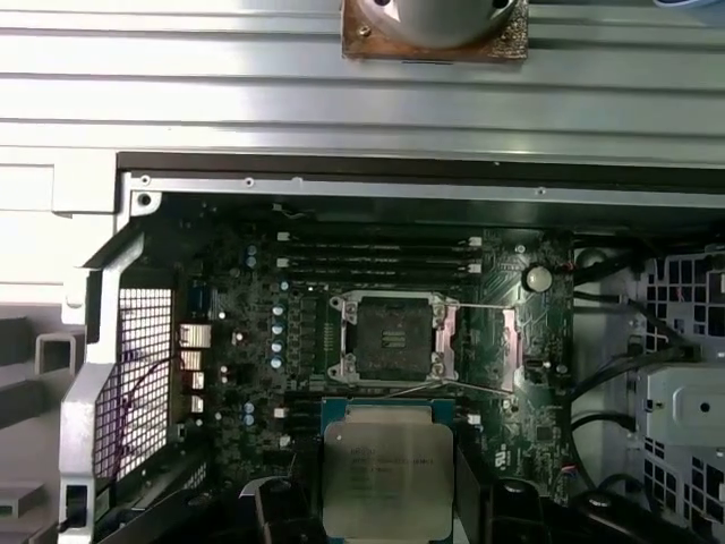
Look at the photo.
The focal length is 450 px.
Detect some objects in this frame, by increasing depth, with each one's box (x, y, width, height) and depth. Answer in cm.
black cable: [111, 355, 66, 126]; 24.8 cm
black cable: [573, 290, 115, 56]; 32.5 cm
black RAM slot: [284, 390, 40, 19]; 35.2 cm
black RAM slot: [287, 411, 32, 17]; 35.2 cm
green motherboard: [199, 218, 374, 278]; 35.3 cm
metal CPU socket: [327, 290, 131, 96]; 35.5 cm
black RAM slot: [283, 263, 197, 18]; 35.7 cm
black RAM slot: [281, 253, 200, 13]; 35.7 cm
black cable: [598, 473, 64, 42]; 36.3 cm
black cable: [573, 230, 150, 56]; 36.3 cm
black cable: [571, 411, 65, 22]; 36.4 cm
copper heatsink: [342, 0, 187, 62]; 37.7 cm

